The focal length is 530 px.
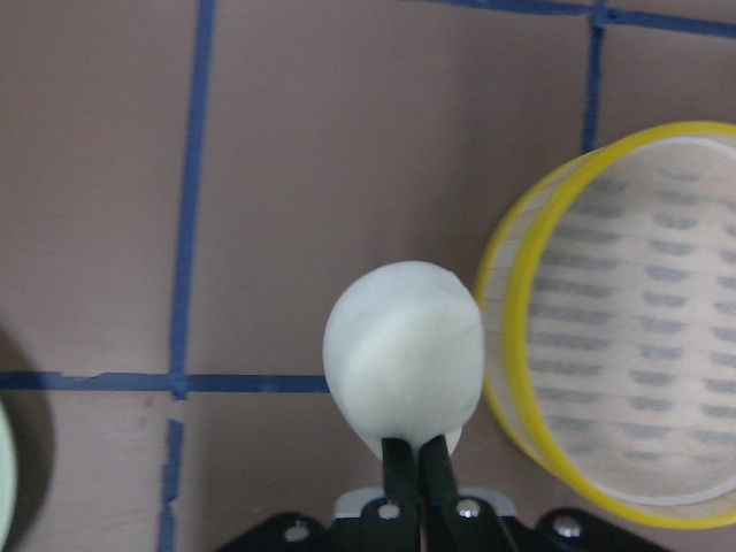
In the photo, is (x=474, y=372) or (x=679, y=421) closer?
(x=474, y=372)

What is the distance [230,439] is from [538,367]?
187 mm

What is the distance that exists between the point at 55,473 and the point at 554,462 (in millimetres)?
274

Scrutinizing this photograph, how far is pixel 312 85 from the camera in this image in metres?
0.323

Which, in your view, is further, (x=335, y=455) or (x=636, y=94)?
(x=636, y=94)

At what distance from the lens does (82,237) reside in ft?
1.002

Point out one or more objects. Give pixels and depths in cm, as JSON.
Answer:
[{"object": "bun", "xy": [403, 351], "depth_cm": 17.2}]

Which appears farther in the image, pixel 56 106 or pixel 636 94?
pixel 636 94

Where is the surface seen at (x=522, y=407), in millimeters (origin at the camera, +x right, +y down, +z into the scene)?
(78, 67, 275)

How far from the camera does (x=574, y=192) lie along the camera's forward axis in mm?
269

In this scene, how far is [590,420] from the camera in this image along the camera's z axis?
31.6 cm

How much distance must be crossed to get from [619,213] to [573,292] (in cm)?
5.4

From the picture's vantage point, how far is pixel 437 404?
17.2 centimetres

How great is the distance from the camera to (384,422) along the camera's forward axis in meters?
0.169

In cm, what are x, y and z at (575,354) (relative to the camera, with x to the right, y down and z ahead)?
(12.2, 4.6, 31.9)

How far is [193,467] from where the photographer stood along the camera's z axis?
0.311 metres

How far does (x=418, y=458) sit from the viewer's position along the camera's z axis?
6.53 inches

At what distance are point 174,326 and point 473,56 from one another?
0.809 ft
